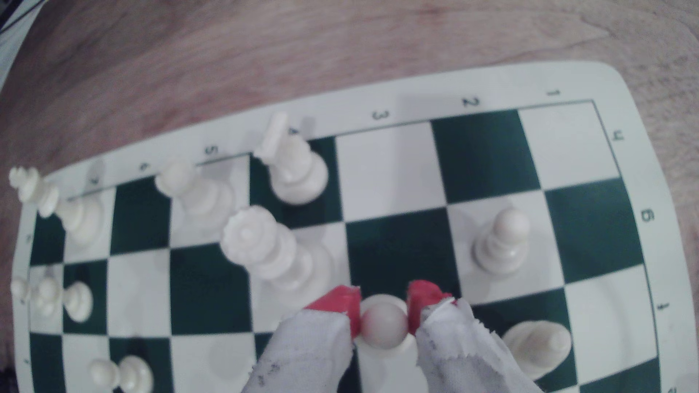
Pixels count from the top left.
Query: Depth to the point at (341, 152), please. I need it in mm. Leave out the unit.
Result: 173
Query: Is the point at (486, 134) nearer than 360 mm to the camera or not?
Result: Yes
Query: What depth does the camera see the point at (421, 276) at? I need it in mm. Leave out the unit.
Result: 150
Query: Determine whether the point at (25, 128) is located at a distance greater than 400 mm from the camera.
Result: No
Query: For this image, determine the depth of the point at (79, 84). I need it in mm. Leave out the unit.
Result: 225
